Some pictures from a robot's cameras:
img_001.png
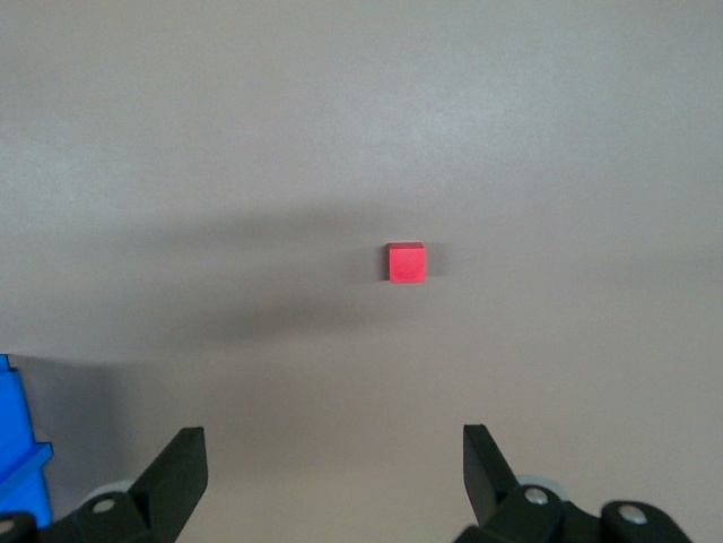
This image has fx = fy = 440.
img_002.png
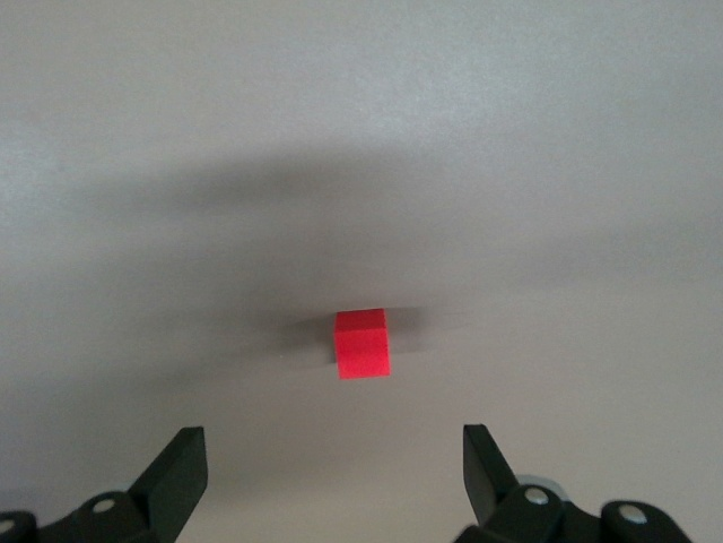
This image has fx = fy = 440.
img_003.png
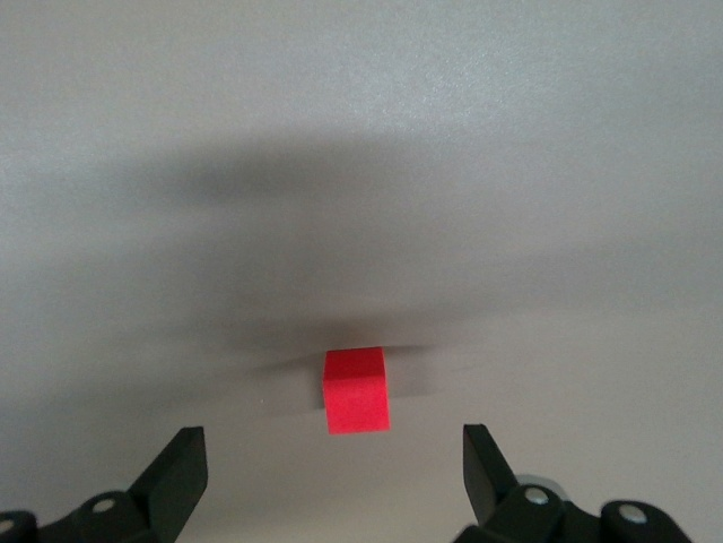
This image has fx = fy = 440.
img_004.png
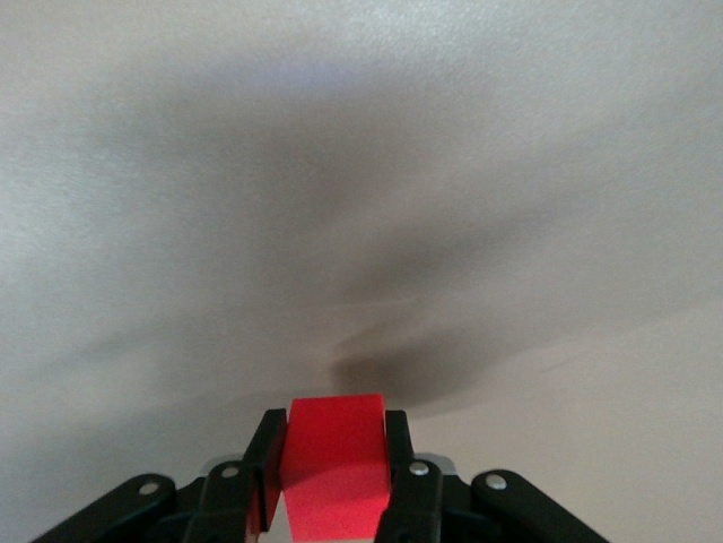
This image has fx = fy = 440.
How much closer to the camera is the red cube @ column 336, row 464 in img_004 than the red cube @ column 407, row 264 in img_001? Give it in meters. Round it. 0.29
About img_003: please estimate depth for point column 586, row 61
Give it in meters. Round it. 0.22
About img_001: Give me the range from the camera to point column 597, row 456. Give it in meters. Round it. 0.52
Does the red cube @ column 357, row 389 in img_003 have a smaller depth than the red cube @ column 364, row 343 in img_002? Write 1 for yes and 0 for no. 1
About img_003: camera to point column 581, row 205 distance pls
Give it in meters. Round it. 0.24
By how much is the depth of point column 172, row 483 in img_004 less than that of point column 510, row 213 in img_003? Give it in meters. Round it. 0.13
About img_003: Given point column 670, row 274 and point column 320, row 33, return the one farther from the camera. point column 670, row 274
